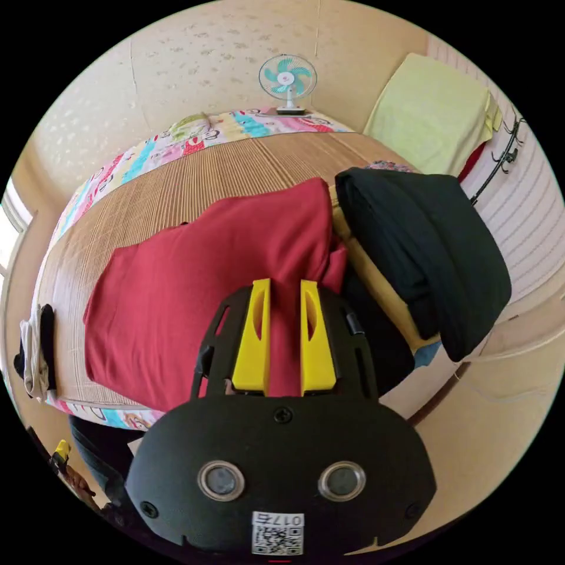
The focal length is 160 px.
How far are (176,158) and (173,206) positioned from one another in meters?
0.427

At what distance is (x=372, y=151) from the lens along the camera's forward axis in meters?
0.524

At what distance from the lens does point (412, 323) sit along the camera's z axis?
0.186 m

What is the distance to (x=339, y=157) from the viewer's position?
0.489m

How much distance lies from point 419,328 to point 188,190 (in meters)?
0.637

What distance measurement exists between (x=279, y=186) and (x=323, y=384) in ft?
1.552

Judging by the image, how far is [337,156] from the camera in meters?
0.492

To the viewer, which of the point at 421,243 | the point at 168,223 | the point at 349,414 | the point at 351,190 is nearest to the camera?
the point at 349,414

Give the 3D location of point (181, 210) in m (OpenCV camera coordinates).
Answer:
(-0.273, -0.210, 0.373)

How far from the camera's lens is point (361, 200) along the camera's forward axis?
0.741ft

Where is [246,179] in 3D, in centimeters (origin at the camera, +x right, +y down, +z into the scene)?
(-10.3, -32.1, 42.2)

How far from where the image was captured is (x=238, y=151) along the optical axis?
1.657ft

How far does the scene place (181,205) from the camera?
1.257 feet

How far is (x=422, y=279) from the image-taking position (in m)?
0.163

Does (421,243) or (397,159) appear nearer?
(421,243)

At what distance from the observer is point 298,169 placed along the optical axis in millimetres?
444

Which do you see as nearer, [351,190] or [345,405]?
[345,405]

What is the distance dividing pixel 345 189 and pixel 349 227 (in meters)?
0.070

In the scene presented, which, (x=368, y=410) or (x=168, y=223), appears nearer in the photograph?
(x=368, y=410)

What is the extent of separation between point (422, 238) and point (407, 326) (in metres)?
0.120

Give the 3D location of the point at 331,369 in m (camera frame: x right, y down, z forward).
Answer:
(0.021, 0.035, 0.064)

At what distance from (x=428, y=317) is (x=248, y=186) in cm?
49.8

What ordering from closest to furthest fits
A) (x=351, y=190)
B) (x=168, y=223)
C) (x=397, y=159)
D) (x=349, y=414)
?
(x=349, y=414)
(x=351, y=190)
(x=168, y=223)
(x=397, y=159)
